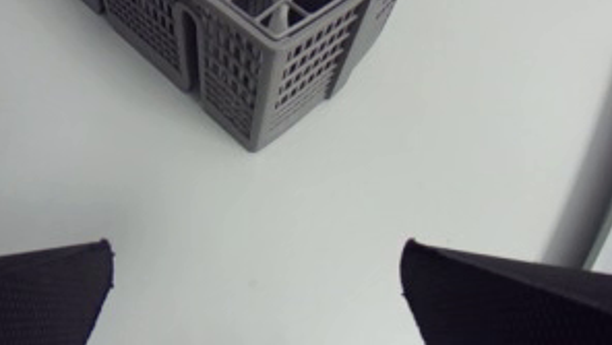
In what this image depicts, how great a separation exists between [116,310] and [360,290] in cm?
14.3

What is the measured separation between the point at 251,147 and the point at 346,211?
71 mm

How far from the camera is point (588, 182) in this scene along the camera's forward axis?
33.2cm

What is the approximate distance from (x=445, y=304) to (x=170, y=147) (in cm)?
23.2

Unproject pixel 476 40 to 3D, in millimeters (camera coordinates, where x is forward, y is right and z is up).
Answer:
(364, 144, 107)

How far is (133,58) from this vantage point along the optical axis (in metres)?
0.305

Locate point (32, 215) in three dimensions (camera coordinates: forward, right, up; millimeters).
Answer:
(255, -168, -30)

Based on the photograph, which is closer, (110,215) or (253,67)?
(253,67)

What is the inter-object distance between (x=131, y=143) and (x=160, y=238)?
0.214 feet

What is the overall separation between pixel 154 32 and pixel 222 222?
121 mm

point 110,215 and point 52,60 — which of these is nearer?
point 110,215

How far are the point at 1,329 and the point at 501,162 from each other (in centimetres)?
32.9

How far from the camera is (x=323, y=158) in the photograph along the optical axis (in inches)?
11.88

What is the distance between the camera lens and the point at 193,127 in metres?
0.295

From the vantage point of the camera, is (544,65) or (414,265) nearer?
(414,265)

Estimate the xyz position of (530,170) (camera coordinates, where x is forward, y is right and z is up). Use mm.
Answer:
(327, 169, -1)

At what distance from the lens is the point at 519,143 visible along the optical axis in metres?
0.333

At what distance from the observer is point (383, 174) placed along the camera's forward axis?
304 millimetres

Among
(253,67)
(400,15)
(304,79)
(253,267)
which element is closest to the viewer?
(253,67)

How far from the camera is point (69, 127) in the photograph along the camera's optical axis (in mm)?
279

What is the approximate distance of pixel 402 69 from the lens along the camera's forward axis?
13.35 inches

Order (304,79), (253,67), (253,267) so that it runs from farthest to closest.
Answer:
(253,267) > (304,79) > (253,67)

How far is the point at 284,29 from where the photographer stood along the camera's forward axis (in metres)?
0.205
